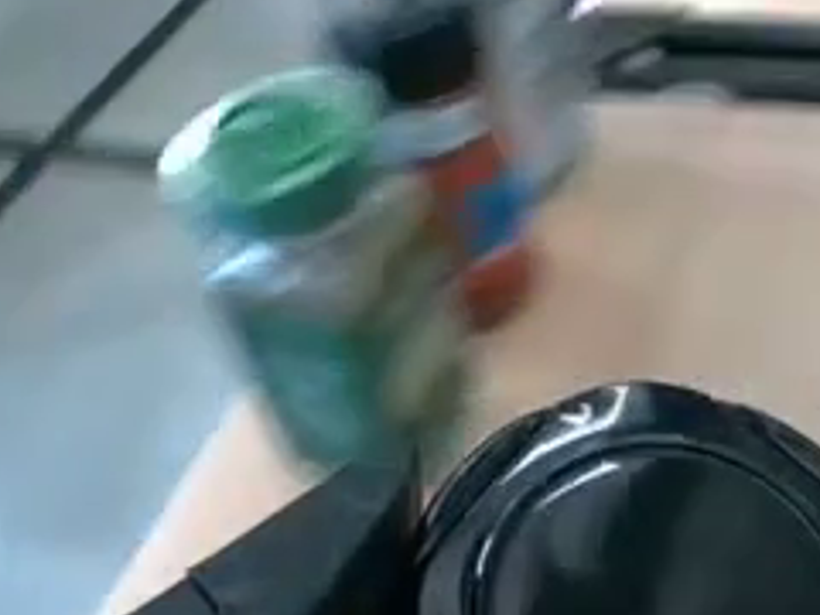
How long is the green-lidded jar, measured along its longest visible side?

Best guess, 0.094 m.

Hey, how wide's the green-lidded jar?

0.052 m wide.

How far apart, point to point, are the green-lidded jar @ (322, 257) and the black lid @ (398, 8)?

About 0.072 m apart.

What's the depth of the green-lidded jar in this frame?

About 0.242 m.

